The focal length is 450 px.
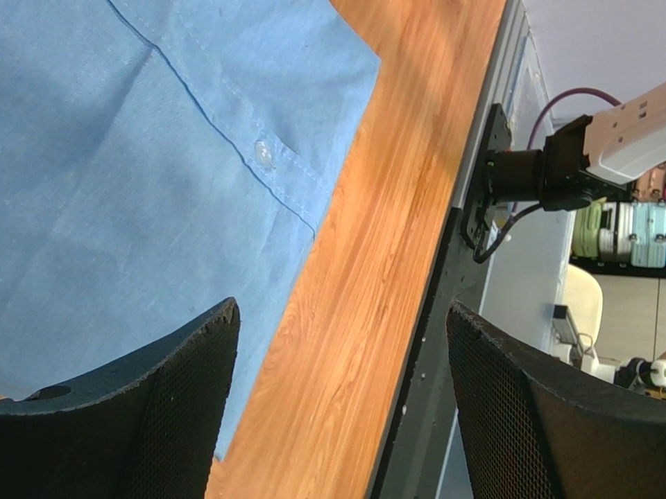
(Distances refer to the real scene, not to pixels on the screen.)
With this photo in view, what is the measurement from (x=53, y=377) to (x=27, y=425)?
0.135 meters

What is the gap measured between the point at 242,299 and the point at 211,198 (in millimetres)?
50

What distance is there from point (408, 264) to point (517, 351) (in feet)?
1.081

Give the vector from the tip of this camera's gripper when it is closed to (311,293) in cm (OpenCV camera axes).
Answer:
(-1.8, 1.1, 16.9)

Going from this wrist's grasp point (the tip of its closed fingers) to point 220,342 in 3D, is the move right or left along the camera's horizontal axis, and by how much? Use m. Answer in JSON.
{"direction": "left", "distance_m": 0.034}

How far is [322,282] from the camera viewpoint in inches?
12.83

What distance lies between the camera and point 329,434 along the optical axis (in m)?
0.341

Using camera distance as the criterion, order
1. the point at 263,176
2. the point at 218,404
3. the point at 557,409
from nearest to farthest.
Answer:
1. the point at 557,409
2. the point at 218,404
3. the point at 263,176

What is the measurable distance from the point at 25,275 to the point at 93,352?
41 millimetres

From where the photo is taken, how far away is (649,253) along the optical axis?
3.596 metres

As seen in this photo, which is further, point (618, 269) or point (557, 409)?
point (618, 269)

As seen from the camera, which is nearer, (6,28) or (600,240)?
(6,28)

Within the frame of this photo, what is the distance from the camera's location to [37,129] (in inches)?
5.69

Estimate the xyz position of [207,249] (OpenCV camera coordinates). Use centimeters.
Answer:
(-5.4, 0.0, 19.4)

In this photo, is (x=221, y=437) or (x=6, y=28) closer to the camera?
(x=6, y=28)

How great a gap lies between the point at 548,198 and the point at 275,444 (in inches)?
15.32

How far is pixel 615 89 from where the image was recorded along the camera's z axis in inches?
29.54

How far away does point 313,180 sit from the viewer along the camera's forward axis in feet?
0.815

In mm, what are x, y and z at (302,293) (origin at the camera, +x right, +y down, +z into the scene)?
(-21, 30, 310)

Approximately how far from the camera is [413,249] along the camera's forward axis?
0.435 m

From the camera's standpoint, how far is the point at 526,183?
0.510 meters

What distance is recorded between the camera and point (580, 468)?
0.062 m

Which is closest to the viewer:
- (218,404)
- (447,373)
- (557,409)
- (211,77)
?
(557,409)

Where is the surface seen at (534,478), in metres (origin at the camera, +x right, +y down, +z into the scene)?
(0.035, 0.040, 0.077)

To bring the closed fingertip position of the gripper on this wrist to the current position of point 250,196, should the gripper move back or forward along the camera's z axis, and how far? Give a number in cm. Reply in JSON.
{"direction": "forward", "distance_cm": 6.3}

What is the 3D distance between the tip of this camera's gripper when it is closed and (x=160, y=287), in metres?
0.080

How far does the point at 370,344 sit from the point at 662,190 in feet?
13.987
